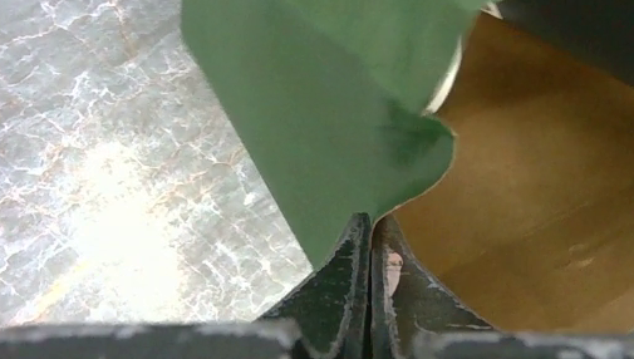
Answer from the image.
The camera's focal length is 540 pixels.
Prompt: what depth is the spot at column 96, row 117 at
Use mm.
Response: ~323 mm.

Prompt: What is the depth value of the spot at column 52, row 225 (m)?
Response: ~0.326 m.

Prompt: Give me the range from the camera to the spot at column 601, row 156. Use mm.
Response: ~197 mm.

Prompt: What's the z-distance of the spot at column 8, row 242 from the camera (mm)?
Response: ~323 mm.

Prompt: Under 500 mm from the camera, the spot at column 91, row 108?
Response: Yes.

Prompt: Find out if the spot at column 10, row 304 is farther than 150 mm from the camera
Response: Yes.

